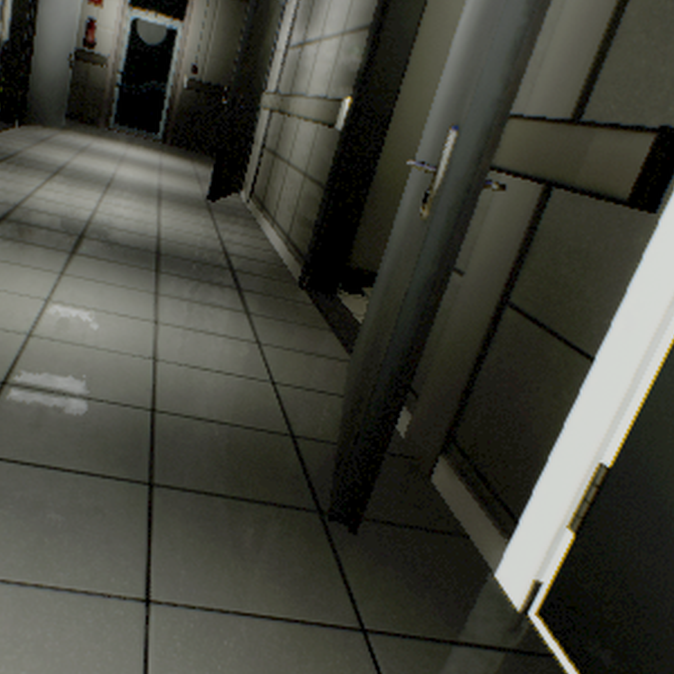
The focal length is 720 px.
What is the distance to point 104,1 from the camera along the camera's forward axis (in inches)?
493

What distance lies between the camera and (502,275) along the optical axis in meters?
2.39

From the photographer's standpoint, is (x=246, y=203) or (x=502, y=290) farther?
(x=246, y=203)

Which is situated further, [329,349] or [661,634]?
[329,349]

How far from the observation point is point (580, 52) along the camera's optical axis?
227 centimetres

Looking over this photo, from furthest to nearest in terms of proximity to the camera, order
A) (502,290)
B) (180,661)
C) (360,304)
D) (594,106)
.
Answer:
(360,304), (502,290), (594,106), (180,661)

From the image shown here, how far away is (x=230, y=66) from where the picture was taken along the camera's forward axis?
43.7 feet

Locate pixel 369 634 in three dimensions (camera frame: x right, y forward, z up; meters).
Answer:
(0.07, 1.61, -0.68)

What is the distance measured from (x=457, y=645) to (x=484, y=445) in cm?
75

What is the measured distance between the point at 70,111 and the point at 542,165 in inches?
490

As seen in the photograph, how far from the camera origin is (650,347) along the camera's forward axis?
1.72m

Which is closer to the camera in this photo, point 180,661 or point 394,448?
point 180,661

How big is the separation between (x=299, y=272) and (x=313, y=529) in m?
3.22

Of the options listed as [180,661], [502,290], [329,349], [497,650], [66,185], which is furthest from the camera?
[66,185]

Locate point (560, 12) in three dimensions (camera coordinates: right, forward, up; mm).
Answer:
(673, 2505, 1000)

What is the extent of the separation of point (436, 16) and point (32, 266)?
2805mm

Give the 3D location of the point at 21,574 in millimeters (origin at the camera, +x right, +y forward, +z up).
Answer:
(-675, 1412, -507)

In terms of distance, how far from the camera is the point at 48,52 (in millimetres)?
9809

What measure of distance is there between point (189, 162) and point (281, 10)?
3.39 meters

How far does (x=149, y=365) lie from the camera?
2.77 meters

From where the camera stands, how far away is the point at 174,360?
2898mm

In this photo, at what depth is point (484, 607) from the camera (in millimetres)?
1866

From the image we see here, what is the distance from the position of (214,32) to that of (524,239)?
12216 millimetres
